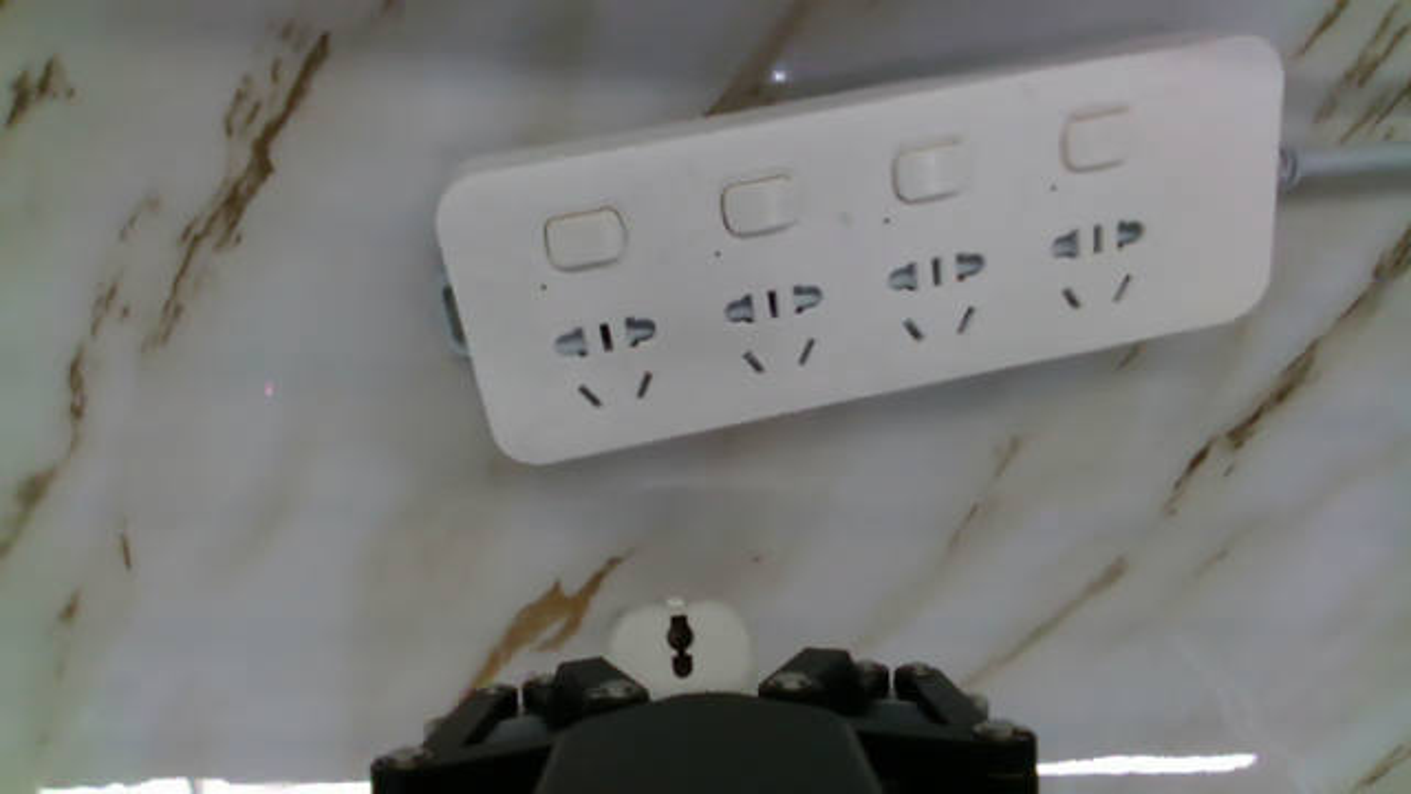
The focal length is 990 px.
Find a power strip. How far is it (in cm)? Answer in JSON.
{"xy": [722, 272], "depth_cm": 23.9}
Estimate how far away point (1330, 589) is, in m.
0.349
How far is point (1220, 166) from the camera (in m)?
0.249
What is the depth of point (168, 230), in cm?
24.3
